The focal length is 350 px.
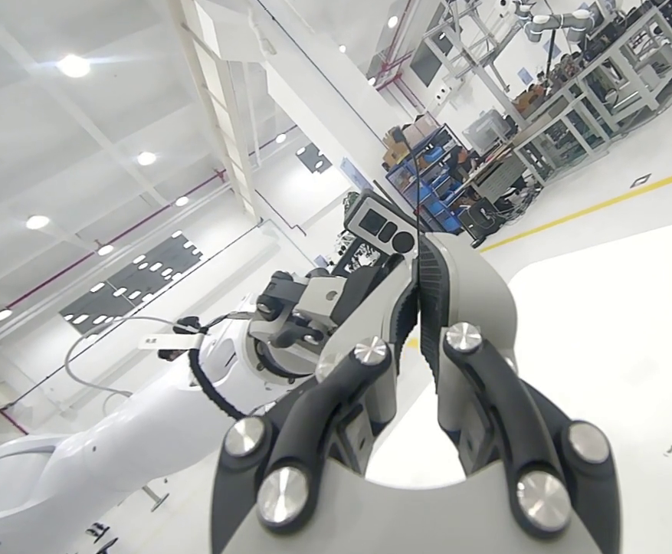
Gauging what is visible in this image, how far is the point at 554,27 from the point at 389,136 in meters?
2.62

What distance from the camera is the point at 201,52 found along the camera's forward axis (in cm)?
537.8

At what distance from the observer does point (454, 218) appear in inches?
184.84

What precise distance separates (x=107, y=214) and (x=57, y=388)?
297.3 cm

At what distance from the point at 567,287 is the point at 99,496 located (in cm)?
68.1

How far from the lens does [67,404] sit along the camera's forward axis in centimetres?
697.5

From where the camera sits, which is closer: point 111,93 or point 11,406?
point 111,93

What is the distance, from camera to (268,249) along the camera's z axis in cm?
764.2

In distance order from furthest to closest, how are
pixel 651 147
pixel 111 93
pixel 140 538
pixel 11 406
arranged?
1. pixel 11 406
2. pixel 111 93
3. pixel 140 538
4. pixel 651 147

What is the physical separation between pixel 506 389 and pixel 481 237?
13.735 ft

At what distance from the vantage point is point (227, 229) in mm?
7838

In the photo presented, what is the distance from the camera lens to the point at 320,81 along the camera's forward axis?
512.8 centimetres

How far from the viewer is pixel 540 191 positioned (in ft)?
11.68

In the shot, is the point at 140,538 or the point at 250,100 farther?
the point at 250,100

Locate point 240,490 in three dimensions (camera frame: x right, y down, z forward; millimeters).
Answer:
(-16, 39, 72)

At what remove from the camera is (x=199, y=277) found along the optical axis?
7.48 m

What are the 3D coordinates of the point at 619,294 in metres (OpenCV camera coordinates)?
(0.419, 0.028, 0.424)
